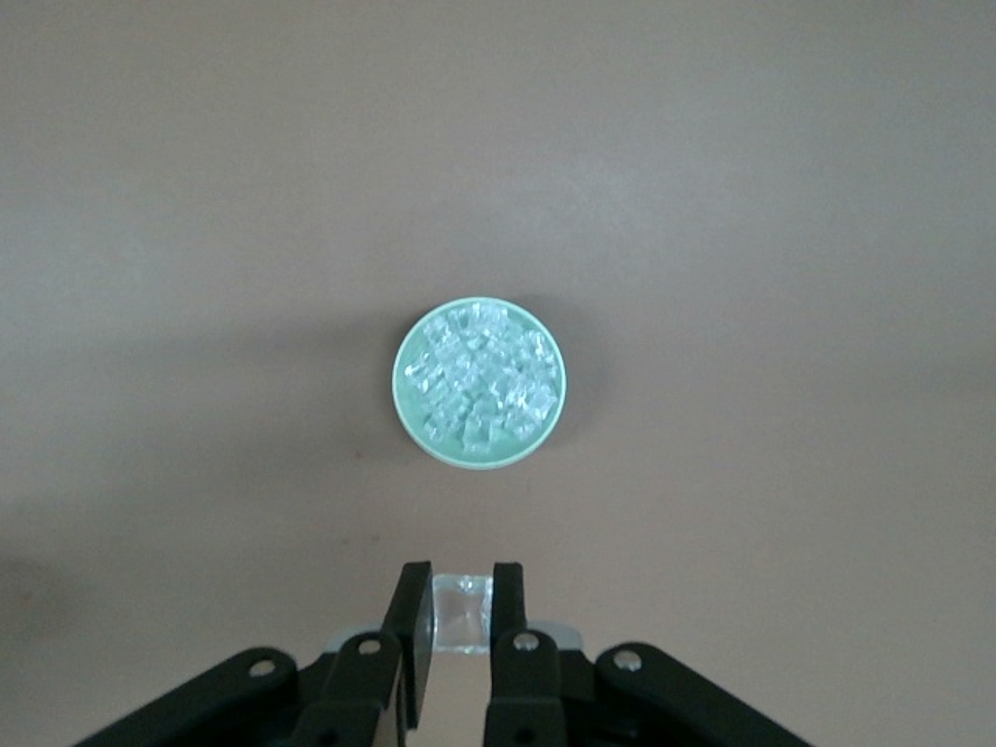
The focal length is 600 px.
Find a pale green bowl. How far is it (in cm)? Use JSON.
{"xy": [506, 452], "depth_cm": 48.2}
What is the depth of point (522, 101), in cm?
47.7
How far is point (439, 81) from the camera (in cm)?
47.4
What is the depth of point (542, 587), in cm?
55.7
